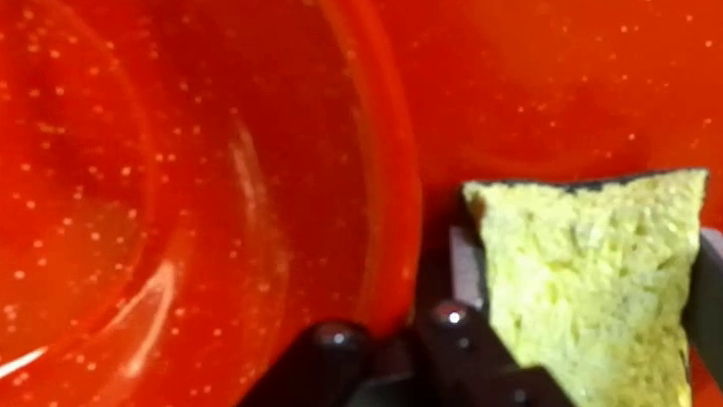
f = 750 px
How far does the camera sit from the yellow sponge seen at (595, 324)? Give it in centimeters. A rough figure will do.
15 centimeters
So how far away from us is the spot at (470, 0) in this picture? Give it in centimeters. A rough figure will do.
15 centimeters
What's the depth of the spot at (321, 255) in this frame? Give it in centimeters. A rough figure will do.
16 centimeters
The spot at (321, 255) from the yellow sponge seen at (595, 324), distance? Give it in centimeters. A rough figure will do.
6 centimeters
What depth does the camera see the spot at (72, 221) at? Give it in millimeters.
169 millimeters
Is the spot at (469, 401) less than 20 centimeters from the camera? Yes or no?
Yes
